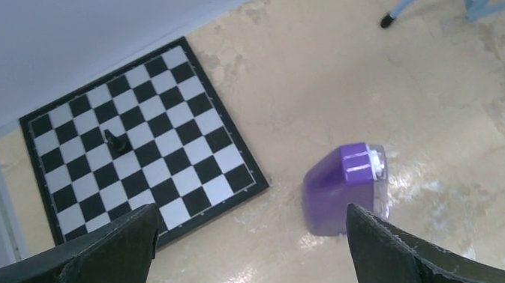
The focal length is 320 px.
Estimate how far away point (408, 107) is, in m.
0.51
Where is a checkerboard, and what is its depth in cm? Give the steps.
Position in the image: (189, 171)
Edge pixels: (45, 204), (227, 114)
Apparent size = sqrt((227 - 45)^2 + (204 - 114)^2) = 203 px
Physical size ≈ 31.3 cm
Depth = focal length * physical size / apparent size = 320 * 31.3 / 203 = 49.3 cm
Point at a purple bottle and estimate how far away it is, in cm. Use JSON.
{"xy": [346, 180], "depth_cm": 28.4}
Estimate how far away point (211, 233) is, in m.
0.47
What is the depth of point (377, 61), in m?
0.54
